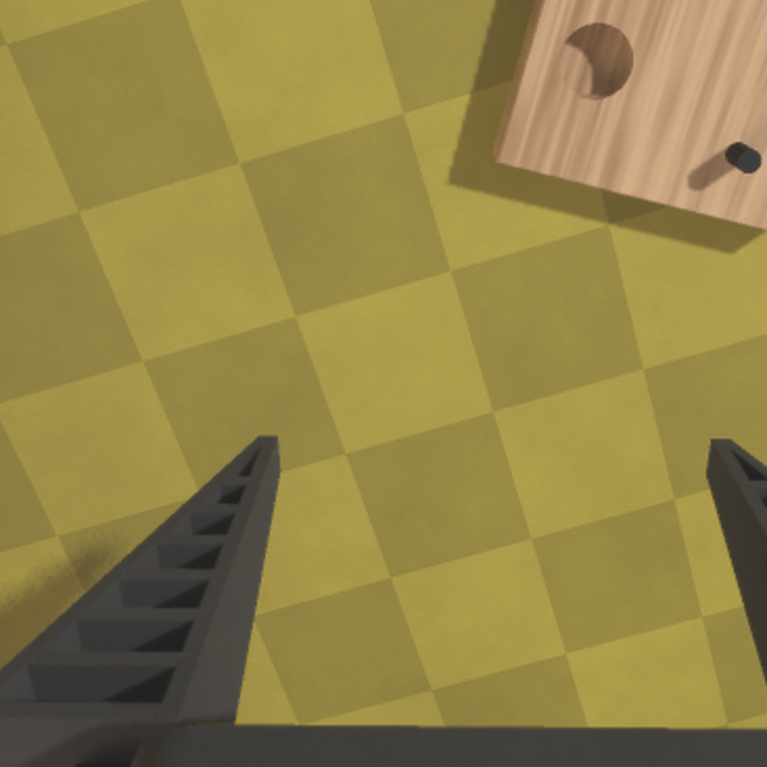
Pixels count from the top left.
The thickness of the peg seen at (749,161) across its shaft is 0.7 cm.
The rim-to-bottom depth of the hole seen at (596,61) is 1.0 cm.
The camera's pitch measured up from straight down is 24 deg.
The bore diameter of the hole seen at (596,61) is 2.2 cm.
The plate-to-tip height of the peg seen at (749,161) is 1.2 cm.
